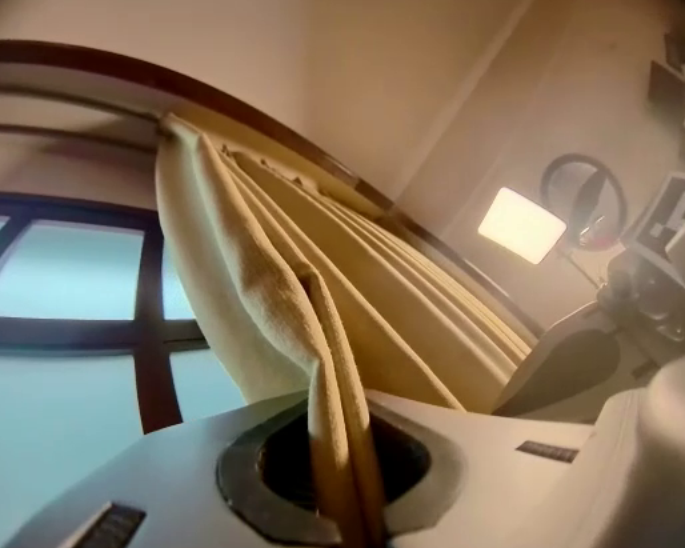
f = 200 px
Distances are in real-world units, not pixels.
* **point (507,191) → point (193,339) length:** 1.2 m
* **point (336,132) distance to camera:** 1.2 m
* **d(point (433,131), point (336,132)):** 1.1 m
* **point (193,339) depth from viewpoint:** 0.2 m
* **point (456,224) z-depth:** 1.6 m
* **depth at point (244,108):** 0.5 m
